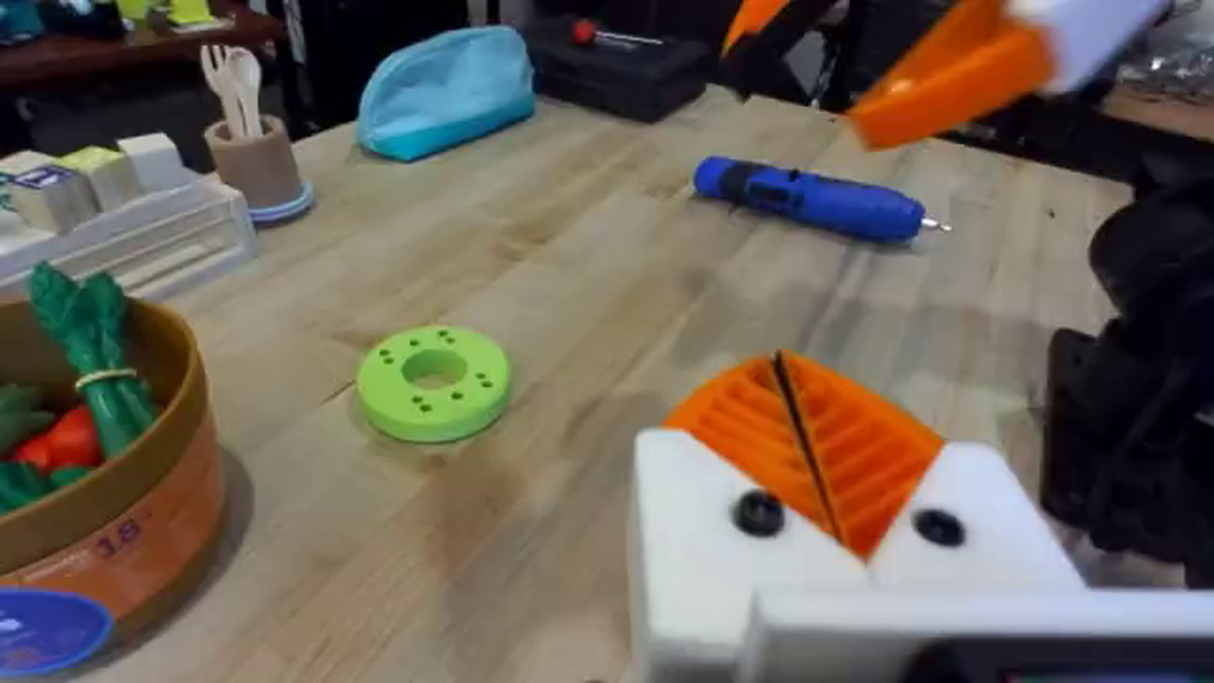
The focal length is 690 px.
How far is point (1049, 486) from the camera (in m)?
0.388
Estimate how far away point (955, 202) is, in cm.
70.2
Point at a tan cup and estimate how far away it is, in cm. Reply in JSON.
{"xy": [255, 162], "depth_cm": 53.1}
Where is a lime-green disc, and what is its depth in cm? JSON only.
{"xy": [431, 382], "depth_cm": 42.2}
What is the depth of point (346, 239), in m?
0.553
